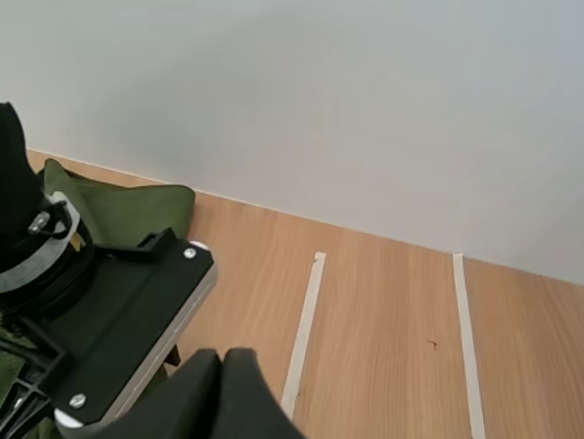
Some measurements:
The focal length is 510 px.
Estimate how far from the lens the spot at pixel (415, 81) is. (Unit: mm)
509 mm
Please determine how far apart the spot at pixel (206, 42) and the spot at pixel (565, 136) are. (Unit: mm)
377 mm
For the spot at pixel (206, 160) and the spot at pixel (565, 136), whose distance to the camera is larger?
The spot at pixel (206, 160)
